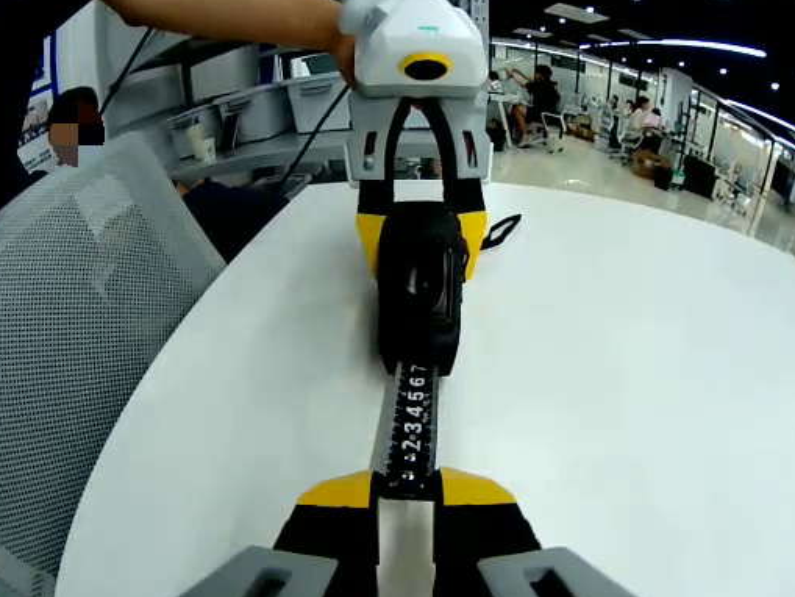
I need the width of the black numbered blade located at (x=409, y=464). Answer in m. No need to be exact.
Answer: The width of the black numbered blade located at (x=409, y=464) is 0.02 meters.
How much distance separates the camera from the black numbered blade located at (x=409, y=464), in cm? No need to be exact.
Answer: The black numbered blade located at (x=409, y=464) sits 12 centimeters from the camera.
